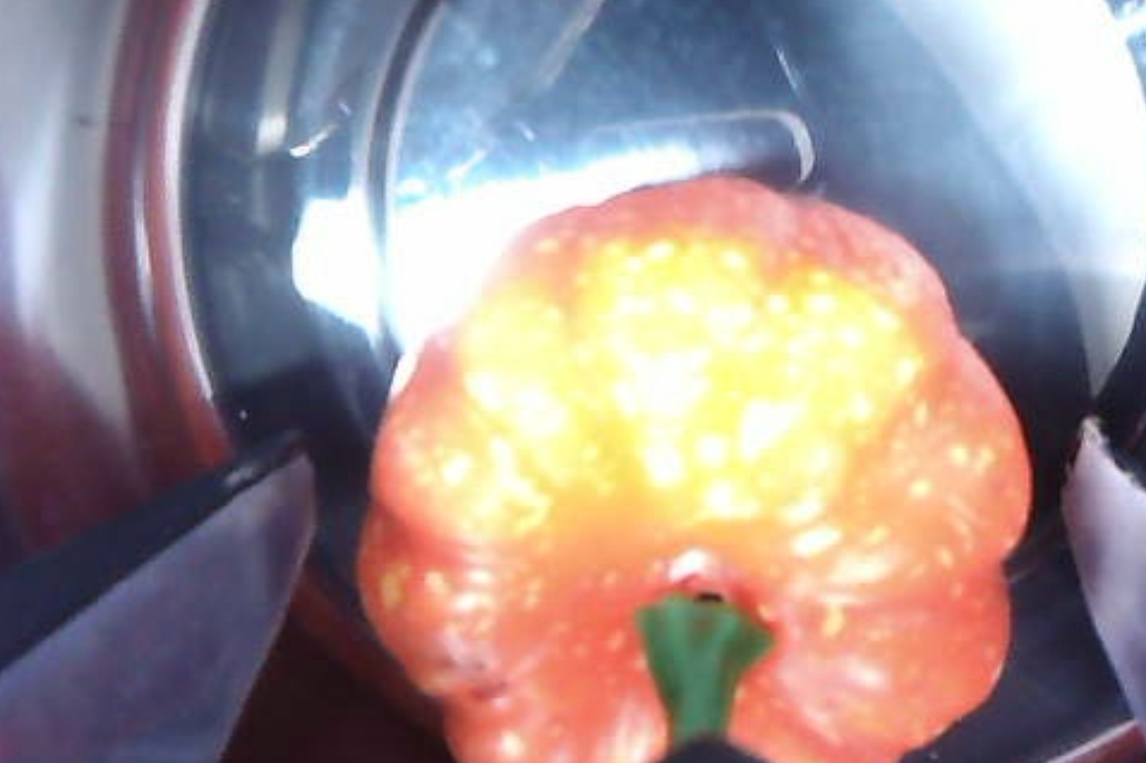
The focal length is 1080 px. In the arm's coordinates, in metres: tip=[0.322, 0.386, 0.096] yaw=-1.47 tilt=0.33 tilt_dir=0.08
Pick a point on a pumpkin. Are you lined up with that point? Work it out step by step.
Pumpkin: pixel (698, 507)
Where the gripper would land: (691, 462)
Offset right in the image ≈ 0.000 m
Offset up in the image ≈ 0.004 m
Image right, in the arm's axes = (cos(yaw), sin(yaw)) = (cos(-1.47), sin(-1.47)) = (0.101, -0.995)
Image up, in the arm's axes = (-sin(yaw), cos(yaw)) = (0.995, 0.101)
Move = offset right × image right + offset up × image up = 0.000 × (0.101, -0.995) + 0.004 × (0.995, 0.101) = (0.004, 0.000) m
Target = tip + move = (0.322, 0.386) + (0.004, 0.000) = (0.326, 0.386) m
Distance to move = √(0.004² + 0.000²) = 0.004 m
Lined up (within 0.02 m)? 0.004 < 0.02, so yes
